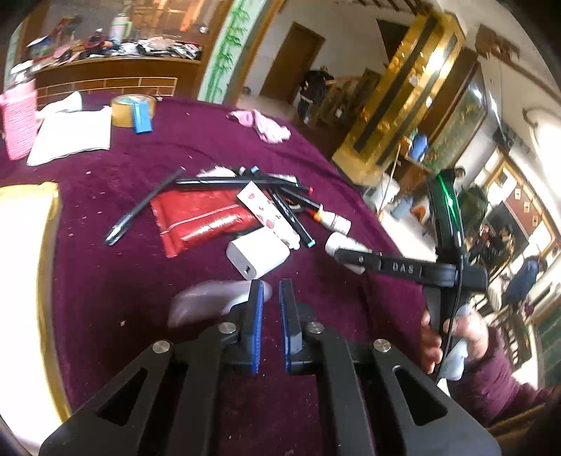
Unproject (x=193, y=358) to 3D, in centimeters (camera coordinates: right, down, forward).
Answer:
(-2.5, 4.1, 5.8)

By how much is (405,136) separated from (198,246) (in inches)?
90.50

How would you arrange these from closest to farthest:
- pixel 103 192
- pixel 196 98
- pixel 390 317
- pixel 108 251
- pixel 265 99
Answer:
pixel 108 251 < pixel 103 192 < pixel 390 317 < pixel 196 98 < pixel 265 99

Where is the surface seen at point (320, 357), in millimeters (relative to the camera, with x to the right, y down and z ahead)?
(17, 43, 63)

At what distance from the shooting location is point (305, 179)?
0.444 m

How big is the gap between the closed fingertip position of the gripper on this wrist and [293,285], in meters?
0.124

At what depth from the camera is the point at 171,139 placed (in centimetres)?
36.4

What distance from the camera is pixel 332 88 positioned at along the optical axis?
8.587 ft

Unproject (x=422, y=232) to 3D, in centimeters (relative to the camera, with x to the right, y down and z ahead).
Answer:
(221.2, 2.0, 257.4)

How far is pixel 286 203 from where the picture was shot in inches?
12.19

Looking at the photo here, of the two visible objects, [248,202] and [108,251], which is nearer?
[108,251]

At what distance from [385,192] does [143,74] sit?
2468 millimetres

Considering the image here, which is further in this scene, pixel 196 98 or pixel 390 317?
pixel 196 98

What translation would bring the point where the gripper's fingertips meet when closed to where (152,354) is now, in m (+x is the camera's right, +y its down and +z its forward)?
(-0.040, 0.007, -0.073)

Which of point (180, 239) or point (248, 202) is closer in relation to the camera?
point (180, 239)

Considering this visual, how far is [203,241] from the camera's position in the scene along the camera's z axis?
0.234m

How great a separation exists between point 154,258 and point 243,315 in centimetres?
15.7

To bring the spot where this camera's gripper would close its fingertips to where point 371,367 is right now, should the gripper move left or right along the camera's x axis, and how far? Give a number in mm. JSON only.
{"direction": "right", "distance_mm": 35}

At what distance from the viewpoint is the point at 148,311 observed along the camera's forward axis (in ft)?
0.536

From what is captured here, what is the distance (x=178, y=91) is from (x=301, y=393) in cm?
129.3

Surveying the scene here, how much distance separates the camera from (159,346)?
0.202 ft

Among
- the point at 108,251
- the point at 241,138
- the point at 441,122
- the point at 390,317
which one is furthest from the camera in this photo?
the point at 441,122

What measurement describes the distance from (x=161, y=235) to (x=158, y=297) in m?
0.072

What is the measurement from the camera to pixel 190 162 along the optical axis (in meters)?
0.336

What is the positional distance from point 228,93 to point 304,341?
1457 mm

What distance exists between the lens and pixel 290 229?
0.271 meters

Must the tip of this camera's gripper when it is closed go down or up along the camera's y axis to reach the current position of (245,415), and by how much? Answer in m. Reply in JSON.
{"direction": "down", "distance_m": 0.120}
